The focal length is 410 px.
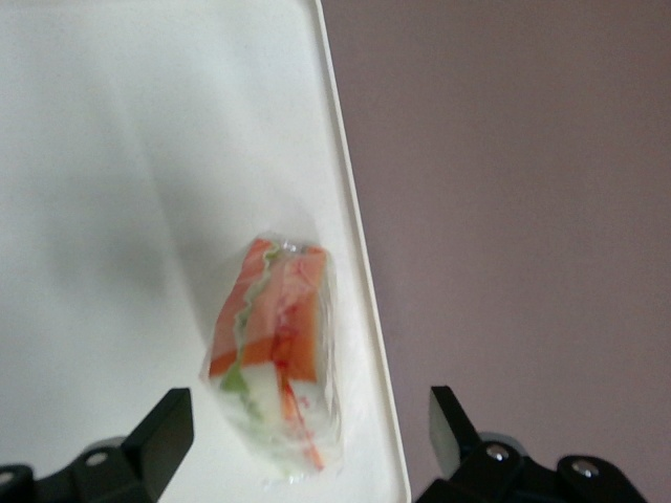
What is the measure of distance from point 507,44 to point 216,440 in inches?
13.16

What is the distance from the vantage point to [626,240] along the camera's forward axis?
312 millimetres

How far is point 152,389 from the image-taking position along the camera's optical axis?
24.3cm

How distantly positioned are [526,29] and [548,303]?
0.201 meters

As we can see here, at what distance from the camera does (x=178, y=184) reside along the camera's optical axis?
244 millimetres

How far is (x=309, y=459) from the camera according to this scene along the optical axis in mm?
199

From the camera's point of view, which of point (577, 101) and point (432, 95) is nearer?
point (432, 95)

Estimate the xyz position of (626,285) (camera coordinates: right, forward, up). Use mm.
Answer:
(224, 313, -26)

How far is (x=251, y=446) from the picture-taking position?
0.618 feet

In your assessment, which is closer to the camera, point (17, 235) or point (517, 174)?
point (17, 235)

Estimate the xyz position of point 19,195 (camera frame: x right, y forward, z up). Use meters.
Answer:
(-0.182, 0.227, 0.032)

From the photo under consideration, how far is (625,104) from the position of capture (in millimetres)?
308

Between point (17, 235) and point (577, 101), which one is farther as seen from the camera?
point (577, 101)

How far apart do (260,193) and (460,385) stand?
19.2 centimetres

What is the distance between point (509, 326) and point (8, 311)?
0.318m

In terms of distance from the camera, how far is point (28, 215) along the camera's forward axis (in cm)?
22.8

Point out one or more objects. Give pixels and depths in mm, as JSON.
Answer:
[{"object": "sandwich", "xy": [276, 350], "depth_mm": 160}]

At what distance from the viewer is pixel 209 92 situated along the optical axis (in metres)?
0.246
